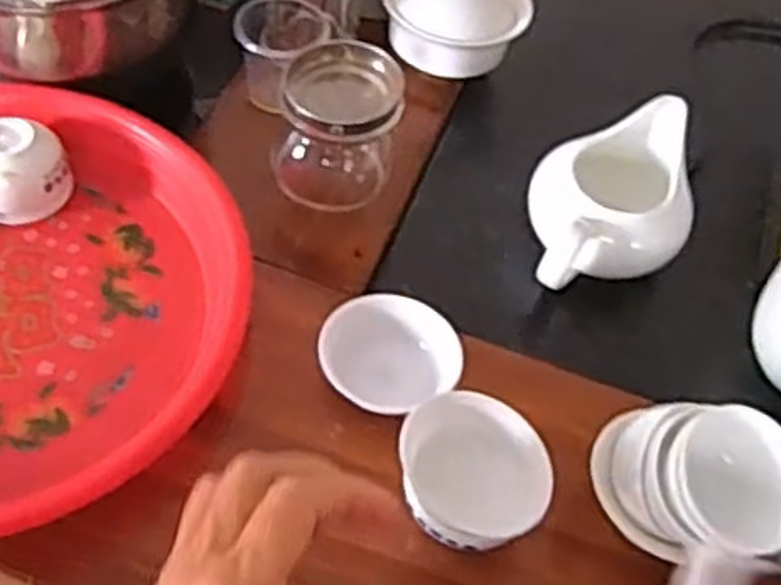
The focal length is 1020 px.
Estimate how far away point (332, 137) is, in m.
0.51
